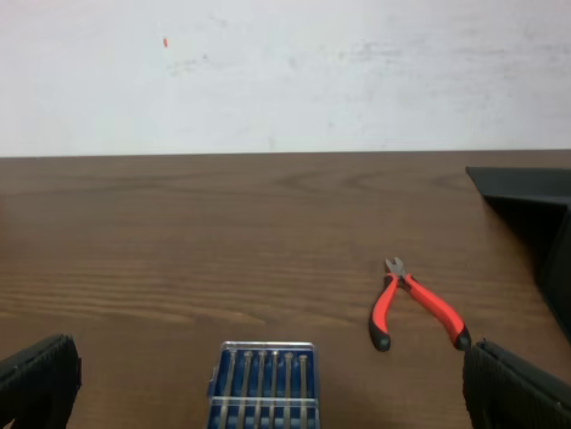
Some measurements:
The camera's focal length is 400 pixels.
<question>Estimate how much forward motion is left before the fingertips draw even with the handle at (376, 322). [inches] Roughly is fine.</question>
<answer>That'd be 7 inches.</answer>
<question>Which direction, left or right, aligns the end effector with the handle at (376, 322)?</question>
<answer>Right, as far as I can tell.</answer>
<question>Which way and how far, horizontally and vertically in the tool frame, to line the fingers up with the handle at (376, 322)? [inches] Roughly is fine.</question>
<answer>The gripper should go 3 inches to the right and 5 inches down.</answer>
